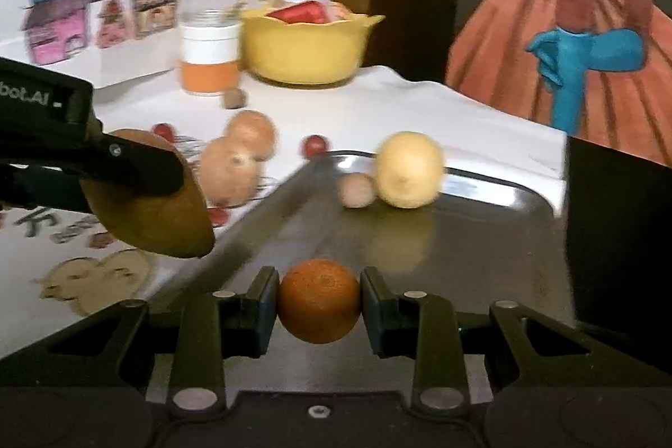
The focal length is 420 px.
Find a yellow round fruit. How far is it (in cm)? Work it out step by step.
Pixel: (410, 165)
Edge pixels: (409, 131), (409, 208)
Size in pixels = 208 - 131 = 77 px
True size: about 5.4 cm
Distance from the camera = focal length * true size / size in pixels = 420 * 5.4 / 77 = 29.5 cm
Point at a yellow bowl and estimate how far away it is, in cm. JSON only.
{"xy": [300, 53], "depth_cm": 53.3}
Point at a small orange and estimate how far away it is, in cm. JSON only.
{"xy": [319, 295], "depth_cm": 11.7}
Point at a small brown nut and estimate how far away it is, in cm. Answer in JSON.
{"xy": [234, 97], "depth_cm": 48.7}
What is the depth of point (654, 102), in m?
0.645
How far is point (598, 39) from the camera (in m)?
0.663
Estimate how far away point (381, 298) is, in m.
0.107
